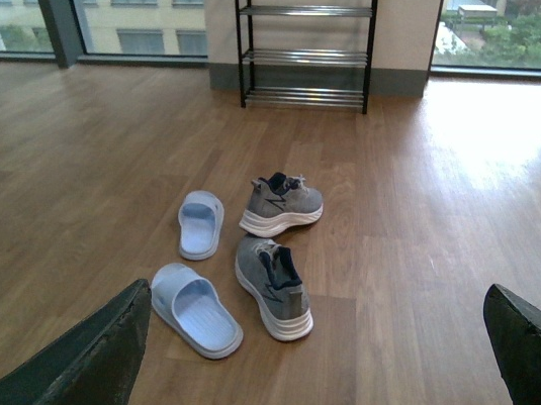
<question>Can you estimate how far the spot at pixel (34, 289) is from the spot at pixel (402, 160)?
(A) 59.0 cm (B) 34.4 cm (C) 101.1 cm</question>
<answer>C</answer>
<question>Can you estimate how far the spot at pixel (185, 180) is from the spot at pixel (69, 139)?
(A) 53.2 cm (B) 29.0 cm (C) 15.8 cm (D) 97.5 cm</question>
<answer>A</answer>
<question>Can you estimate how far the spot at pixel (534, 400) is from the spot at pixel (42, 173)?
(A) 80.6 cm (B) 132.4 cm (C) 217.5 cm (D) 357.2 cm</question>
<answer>B</answer>
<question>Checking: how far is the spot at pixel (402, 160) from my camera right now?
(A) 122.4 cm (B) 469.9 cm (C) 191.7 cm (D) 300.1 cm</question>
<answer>A</answer>
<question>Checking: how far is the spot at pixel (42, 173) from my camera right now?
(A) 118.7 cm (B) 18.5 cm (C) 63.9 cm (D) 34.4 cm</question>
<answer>A</answer>
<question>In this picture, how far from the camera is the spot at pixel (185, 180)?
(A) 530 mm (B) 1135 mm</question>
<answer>B</answer>
